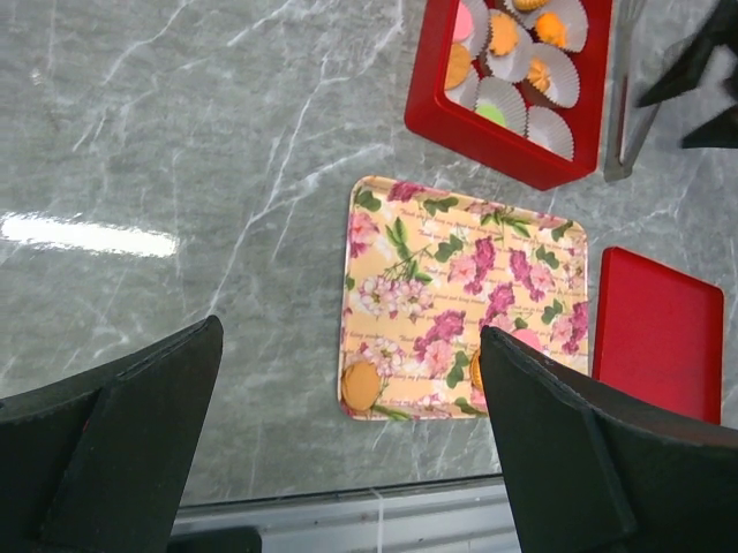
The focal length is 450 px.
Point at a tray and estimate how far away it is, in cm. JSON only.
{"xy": [444, 264], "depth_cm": 44.1}
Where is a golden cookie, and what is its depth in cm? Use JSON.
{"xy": [459, 58], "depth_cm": 44.1}
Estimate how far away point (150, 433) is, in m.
0.101
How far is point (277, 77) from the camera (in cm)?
39.0
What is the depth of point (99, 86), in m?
0.330
